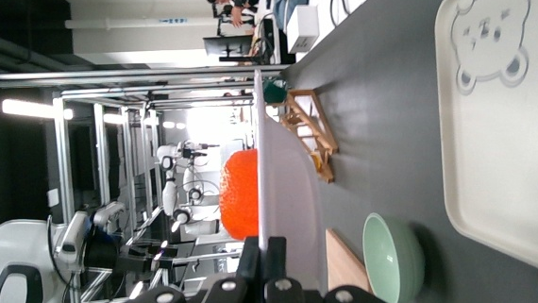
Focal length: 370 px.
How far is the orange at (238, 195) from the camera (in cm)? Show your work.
Physical span ≈ 5.6 cm
Endpoints: (238, 151), (238, 239)
Apparent span = 239 - 151 = 88 px
Distance from the camera = focal length · physical span / apparent span = 370 · 5.6 / 88 = 23.5 cm
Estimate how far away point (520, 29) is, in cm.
32.2
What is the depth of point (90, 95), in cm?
194.4
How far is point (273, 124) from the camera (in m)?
0.20
